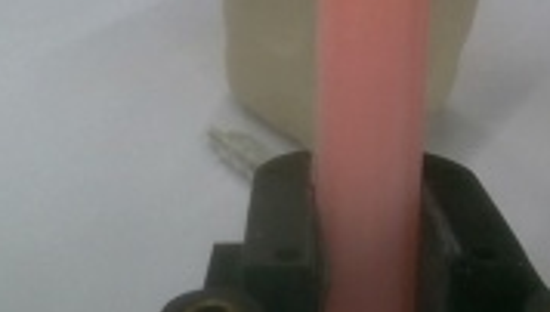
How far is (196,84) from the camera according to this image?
0.308 metres

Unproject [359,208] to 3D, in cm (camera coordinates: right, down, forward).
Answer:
(1.1, 0.7, 8.8)

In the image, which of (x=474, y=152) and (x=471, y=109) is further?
(x=471, y=109)

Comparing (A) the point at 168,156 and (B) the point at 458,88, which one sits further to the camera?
(B) the point at 458,88

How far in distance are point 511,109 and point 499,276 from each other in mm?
247

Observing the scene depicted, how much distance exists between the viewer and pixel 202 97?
30.1 cm

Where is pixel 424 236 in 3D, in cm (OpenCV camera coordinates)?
(2.0, 1.1, 8.8)

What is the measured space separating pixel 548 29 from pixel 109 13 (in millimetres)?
232

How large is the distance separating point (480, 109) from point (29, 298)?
205 mm

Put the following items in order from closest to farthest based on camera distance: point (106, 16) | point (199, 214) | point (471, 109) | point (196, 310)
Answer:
point (196, 310) → point (199, 214) → point (471, 109) → point (106, 16)

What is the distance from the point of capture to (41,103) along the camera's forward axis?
0.294 m

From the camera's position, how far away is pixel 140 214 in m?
0.251

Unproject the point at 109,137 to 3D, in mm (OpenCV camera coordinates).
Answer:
(-68, -8, 280)

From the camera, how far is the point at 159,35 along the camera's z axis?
0.336m

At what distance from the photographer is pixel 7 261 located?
0.233 metres

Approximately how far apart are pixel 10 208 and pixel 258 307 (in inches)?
7.93

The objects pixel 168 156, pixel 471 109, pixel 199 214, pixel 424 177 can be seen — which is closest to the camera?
pixel 424 177

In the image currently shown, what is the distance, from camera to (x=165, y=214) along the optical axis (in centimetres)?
25.1

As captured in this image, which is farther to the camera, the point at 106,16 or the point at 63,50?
the point at 106,16

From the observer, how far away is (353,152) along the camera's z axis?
8.6 cm

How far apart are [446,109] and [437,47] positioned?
0.185ft

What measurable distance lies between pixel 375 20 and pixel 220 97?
8.76 inches

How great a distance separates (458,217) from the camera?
0.281 ft
